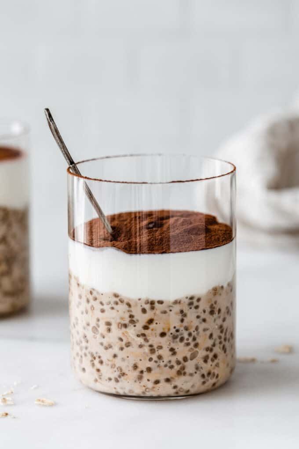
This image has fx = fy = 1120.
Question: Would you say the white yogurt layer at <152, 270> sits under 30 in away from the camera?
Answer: Yes

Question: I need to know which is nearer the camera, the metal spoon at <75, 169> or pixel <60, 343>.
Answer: That's the metal spoon at <75, 169>.

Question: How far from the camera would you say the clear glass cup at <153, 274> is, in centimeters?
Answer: Roughly 51.3 cm from the viewpoint.

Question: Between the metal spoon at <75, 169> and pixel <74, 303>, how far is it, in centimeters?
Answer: approx 6.6 cm

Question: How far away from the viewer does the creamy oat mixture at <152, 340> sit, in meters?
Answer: It's 0.516 m away.

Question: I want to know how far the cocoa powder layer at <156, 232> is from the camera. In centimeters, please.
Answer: Looks like 51.0 cm.

